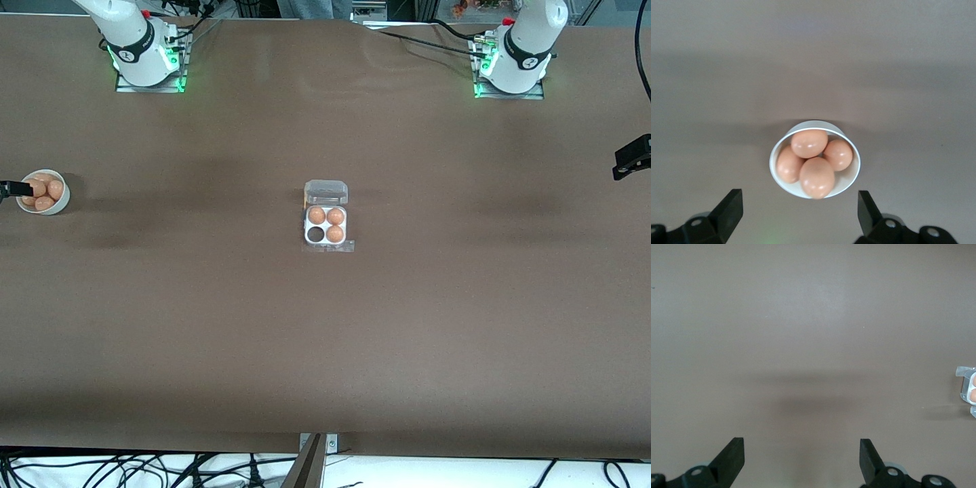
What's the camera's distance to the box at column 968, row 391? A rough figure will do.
Somewhere near 22 inches.
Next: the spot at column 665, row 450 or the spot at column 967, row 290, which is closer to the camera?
Closer: the spot at column 967, row 290
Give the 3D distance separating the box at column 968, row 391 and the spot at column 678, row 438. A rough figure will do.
They're about 35 inches apart.
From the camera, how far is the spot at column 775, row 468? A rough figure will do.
That's 25 inches.
